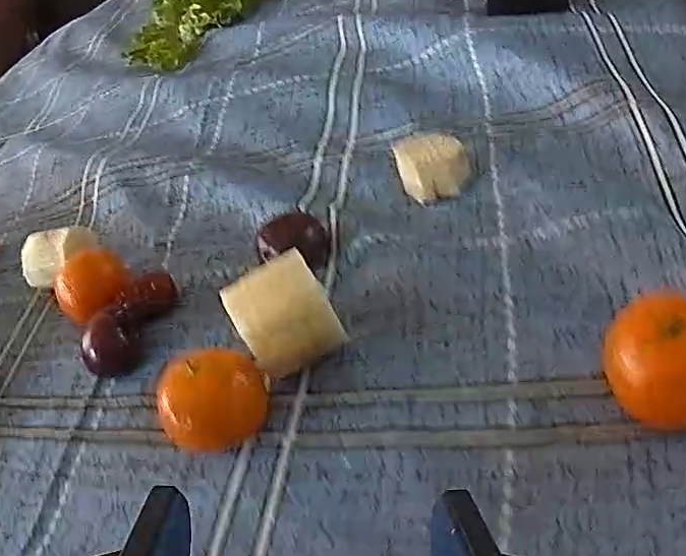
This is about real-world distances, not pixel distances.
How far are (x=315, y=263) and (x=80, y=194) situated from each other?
19.0 centimetres

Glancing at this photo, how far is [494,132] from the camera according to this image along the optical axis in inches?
10.89

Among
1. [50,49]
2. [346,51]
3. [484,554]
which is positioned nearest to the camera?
[484,554]

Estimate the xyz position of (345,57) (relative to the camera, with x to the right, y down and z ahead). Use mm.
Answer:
(3, -136, 368)

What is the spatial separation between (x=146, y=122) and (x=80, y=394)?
227 mm

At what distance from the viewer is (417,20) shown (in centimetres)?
35.3

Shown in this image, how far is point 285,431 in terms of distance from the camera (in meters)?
0.195

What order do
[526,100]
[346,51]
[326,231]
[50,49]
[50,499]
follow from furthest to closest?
[50,49]
[346,51]
[526,100]
[326,231]
[50,499]

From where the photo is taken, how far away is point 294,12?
47.1 centimetres

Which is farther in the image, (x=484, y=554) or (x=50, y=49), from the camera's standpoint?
(x=50, y=49)

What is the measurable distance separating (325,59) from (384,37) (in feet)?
0.130

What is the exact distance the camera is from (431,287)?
22.0 cm

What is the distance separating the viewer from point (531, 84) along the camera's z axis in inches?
11.27

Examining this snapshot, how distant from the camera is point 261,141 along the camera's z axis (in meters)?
0.330

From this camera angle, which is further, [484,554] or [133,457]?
[133,457]

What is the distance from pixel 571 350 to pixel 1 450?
224 millimetres

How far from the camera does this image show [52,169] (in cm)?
39.1

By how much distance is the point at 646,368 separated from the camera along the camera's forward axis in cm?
14.6

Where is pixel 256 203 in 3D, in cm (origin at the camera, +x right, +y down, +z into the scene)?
(-3.9, -3.4, 28.4)

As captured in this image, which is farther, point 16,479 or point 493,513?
point 16,479

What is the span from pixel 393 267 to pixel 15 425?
171 mm

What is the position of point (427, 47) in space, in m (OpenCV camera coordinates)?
(0.049, -0.131, 0.335)
